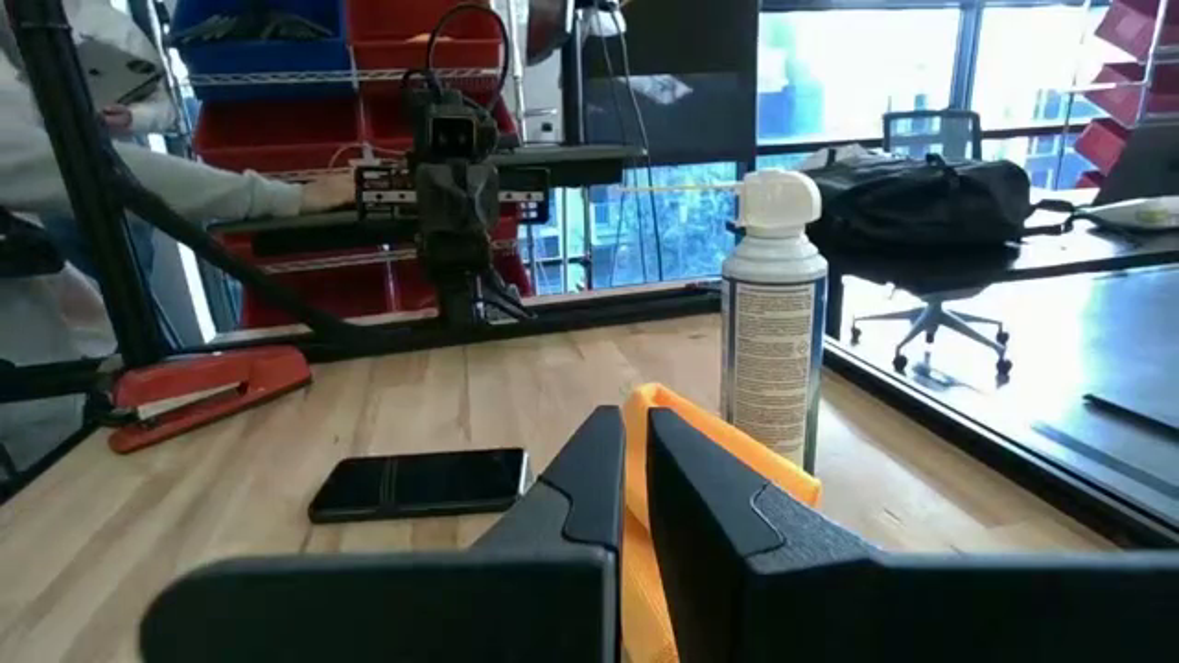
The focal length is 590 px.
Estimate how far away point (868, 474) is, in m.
0.43
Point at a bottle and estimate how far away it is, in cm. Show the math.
Position in the image: (776, 266)
Edges: (722, 320), (823, 321)
Span in pixels = √((823 - 722)² + (321 - 320)²) = 101 px
Actual span ≈ 6.3 cm
Depth = focal length × actual span / span in pixels = 590 × 6.3 / 101 = 36.8 cm
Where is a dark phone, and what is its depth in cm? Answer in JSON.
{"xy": [452, 481], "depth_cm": 43.9}
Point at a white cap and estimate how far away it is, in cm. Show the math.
Position in the image: (780, 192)
Edges: (741, 202), (820, 202)
Span in pixels = 820 - 741 = 79 px
Actual span ≈ 4.5 cm
Depth = focal length × actual span / span in pixels = 590 × 4.5 / 79 = 33.6 cm
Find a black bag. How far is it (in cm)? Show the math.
Position in the image: (907, 205)
Edges: (939, 157), (939, 253)
Span in pixels = 253 - 157 = 96 px
Actual span ≈ 20.0 cm
Depth = focal length × actual span / span in pixels = 590 × 20.0 / 96 = 122.9 cm
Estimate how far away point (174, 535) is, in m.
0.41
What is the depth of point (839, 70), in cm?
347.0
